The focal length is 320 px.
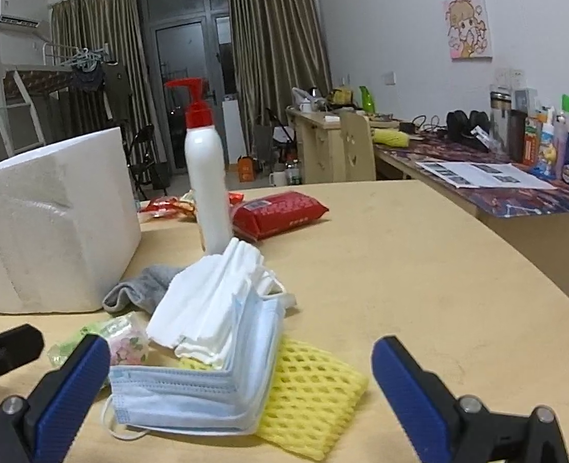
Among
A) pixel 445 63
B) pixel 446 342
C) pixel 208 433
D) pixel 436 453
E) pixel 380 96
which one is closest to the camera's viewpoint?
pixel 436 453

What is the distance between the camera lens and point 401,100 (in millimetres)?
1694

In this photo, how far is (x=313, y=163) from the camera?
2.343 metres

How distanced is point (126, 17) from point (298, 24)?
75.52 inches

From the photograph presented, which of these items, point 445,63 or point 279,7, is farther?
point 279,7

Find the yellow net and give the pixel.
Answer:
(312, 401)

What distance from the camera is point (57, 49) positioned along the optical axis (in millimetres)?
2547

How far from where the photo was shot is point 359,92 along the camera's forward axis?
239.1 cm

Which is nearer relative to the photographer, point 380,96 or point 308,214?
point 308,214

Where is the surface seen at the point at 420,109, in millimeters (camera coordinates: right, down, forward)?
(745, -649, 1499)

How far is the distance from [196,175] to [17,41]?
12.202ft

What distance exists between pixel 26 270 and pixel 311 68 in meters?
3.433

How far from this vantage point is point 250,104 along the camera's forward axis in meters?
3.194

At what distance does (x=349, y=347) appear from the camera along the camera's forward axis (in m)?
0.210

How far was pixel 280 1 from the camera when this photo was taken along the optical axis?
277.7 cm

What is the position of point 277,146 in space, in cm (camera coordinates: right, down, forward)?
(-5.1, -80.0, 292.6)

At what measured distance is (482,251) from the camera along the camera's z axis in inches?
12.70

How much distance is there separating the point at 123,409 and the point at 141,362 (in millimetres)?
42
